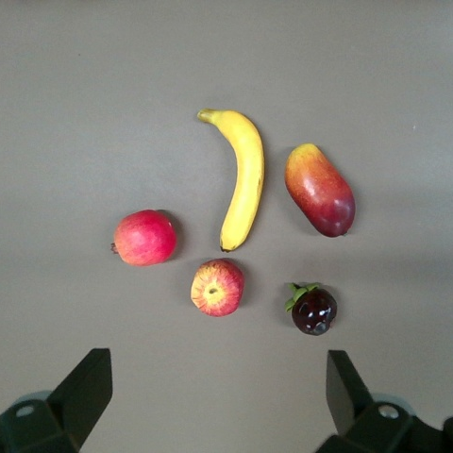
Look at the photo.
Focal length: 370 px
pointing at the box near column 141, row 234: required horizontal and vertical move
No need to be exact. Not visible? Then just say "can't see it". can't see it
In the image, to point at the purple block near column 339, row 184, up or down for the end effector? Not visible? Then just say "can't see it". can't see it
